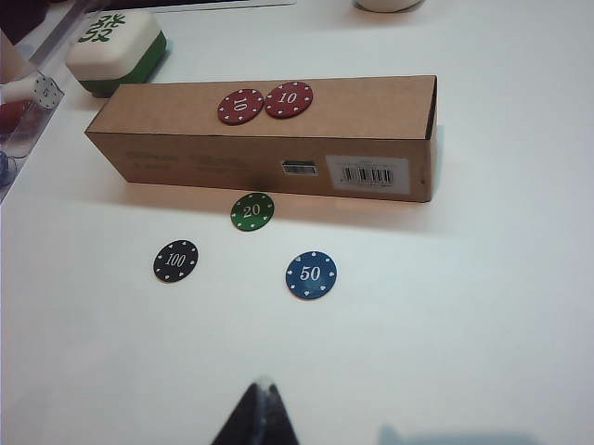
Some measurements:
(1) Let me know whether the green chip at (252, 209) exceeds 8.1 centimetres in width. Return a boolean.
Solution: false
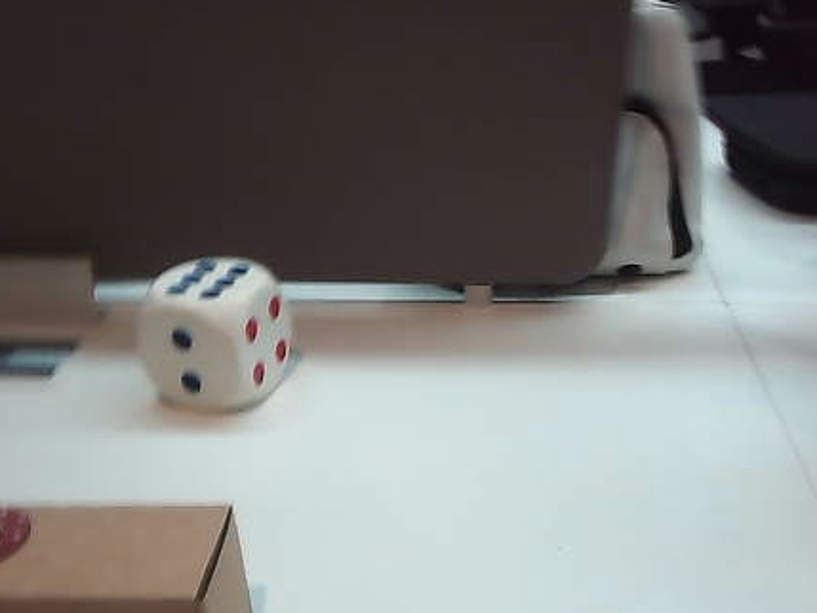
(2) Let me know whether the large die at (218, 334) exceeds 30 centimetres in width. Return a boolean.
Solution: false
